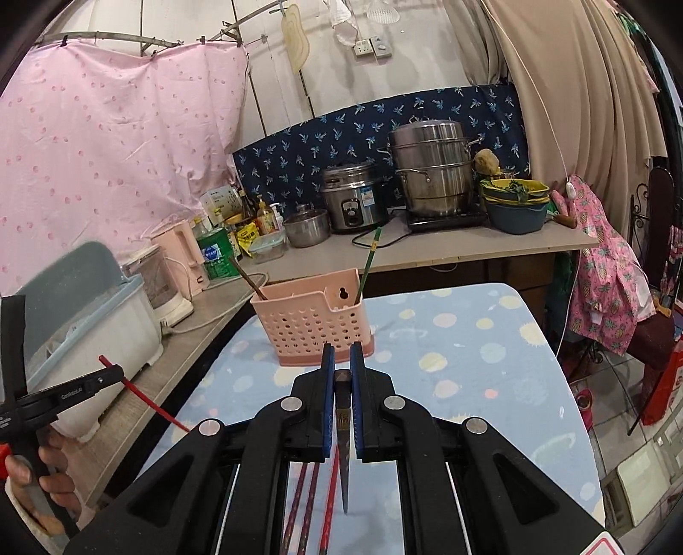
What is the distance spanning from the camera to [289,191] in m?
1.292

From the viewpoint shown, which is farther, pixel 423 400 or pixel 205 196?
pixel 205 196

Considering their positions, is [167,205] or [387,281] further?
[167,205]

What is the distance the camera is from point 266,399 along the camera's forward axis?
41.9 centimetres

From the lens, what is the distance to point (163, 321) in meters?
0.580

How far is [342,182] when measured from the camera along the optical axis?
0.929 metres

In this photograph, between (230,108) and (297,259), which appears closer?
(297,259)

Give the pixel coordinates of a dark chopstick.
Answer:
(342,410)

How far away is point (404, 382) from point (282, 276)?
54.9 centimetres

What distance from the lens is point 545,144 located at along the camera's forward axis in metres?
0.741

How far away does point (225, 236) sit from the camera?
2.862 ft

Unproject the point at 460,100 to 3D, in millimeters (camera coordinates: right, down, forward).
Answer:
(516, -825, 869)

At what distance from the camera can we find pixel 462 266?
2.465ft

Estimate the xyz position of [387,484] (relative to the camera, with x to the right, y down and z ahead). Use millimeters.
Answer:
(52, 231, 244)

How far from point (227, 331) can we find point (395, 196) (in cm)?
94.8

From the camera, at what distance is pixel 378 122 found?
3.299ft

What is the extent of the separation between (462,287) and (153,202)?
1.038m

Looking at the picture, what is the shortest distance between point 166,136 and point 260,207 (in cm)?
57.7
